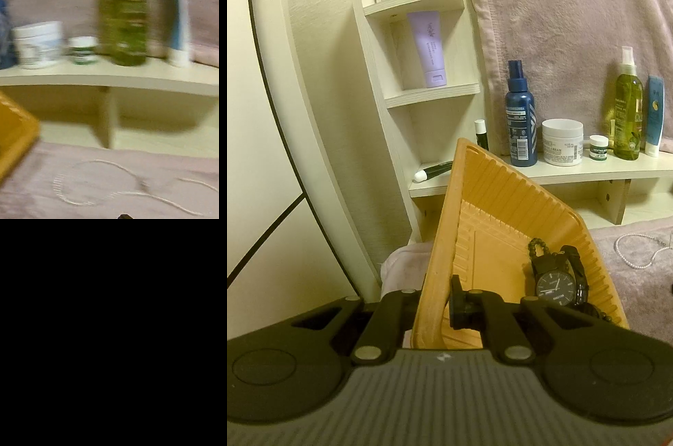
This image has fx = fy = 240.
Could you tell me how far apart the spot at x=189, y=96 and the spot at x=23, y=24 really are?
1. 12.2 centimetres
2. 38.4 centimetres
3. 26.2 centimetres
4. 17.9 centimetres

3

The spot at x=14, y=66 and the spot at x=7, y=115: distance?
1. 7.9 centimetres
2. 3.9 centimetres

1

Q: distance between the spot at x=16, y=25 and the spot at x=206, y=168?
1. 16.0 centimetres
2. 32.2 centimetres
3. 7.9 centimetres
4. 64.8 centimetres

2

